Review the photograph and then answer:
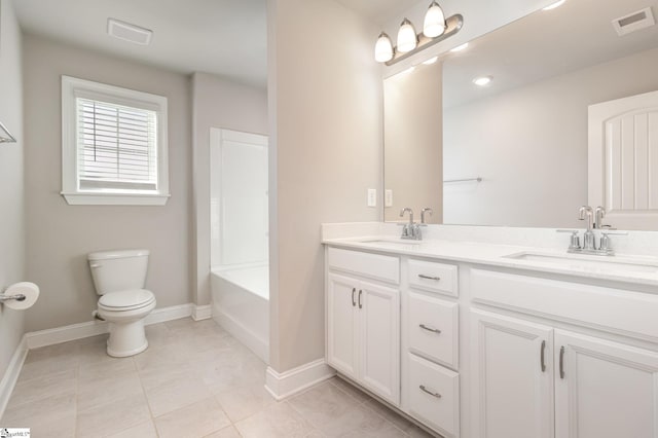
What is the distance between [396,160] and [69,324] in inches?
116

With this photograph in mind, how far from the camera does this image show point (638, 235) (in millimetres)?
1241

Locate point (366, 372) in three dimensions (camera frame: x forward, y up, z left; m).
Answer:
(1.63, -0.82, -0.20)

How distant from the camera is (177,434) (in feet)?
4.71

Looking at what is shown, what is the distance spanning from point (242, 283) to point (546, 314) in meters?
2.25

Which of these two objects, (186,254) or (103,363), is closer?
(103,363)

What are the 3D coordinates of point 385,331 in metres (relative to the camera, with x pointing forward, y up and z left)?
(1.53, -0.57, -0.28)

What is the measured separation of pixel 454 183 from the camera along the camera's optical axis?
6.19ft

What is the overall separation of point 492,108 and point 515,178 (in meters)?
0.43

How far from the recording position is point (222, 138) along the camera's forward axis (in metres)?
3.09

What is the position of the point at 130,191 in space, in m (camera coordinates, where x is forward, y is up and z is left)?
(2.76, 0.25, 1.81)

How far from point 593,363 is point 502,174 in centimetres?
103

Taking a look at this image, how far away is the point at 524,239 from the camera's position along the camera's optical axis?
1549mm

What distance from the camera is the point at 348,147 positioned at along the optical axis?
204cm

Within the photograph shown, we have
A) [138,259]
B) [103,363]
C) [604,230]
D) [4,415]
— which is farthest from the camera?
[138,259]

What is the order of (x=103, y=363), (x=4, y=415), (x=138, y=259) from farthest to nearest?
1. (x=138, y=259)
2. (x=103, y=363)
3. (x=4, y=415)

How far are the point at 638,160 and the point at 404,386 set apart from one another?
1.39m

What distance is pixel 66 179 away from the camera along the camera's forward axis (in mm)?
2455

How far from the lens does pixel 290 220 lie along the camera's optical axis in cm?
178

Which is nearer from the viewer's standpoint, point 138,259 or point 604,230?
point 604,230

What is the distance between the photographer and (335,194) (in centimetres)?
198

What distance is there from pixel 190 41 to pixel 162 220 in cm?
161
